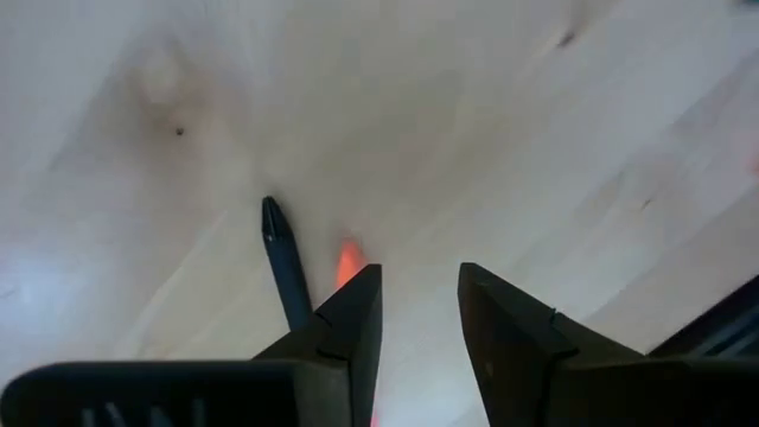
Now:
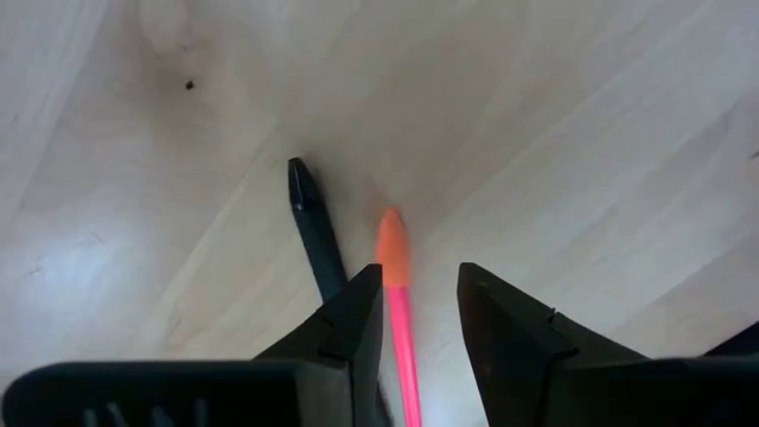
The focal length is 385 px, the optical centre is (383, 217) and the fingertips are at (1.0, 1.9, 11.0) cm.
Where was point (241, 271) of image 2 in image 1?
[213, 295]
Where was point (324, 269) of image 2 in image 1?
[290, 293]
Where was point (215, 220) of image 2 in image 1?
[192, 249]
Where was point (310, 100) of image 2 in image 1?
[283, 149]
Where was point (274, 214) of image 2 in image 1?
[246, 245]
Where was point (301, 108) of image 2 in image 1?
[275, 155]
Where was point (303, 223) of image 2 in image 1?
[273, 251]
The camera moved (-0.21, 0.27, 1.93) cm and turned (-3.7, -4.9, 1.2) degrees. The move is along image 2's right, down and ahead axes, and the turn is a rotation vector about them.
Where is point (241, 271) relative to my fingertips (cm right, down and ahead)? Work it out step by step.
In image 1: (213, 295)
Lens distortion: small
With the camera's turn undone = (213, 295) rotated by (3.7, 4.9, -1.2) degrees = (254, 270)
Disparity in x = 254 - 241 = 13 px
Pixels from centre = 254 - 383 = -129 px
Depth = (focal length · move right - pixels from centre · move ahead) / disparity = (385 · (-0.21) - (-129) · 1.93) / 13 = (-80.85 - (-248.97)) / 13 = 168.12 / 13 = 12.9 cm
Right of the camera = (x - centre x) · depth / focal length = (241 - 383) · 12.9 / 385 = -4.8 cm
Down from the camera = (y - centre y) · depth / focal length = (271 - 217) · 12.9 / 385 = 1.8 cm
Offset = (right, down, depth) - fingertips = (-4.8, 1.8, 12.9) - (1.0, 1.9, 11.0) = (-5.8, -0.1, 1.9) cm
Between the fingers? no
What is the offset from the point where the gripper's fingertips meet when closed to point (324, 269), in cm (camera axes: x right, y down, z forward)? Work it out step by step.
In image 1: (290, 293)
Lens distortion: small
With the camera's turn undone = (290, 293) rotated by (3.7, 4.9, -1.2) degrees = (326, 268)
Disparity in x = 326 - 324 = 2 px, too small to triangulate
Depth ≈ 12.4 cm
Right of the camera = (x - centre x) · depth / focal length = (324 - 383) · 12.4 / 385 = -1.9 cm
Down from the camera = (y - centre y) · depth / focal length = (269 - 217) · 12.4 / 385 = 1.7 cm
Offset = (right, down, depth) - fingertips = (-1.9, 1.7, 12.4) - (1.0, 1.9, 11.0) = (-2.9, -0.2, 1.4) cm
Between the fingers? maybe
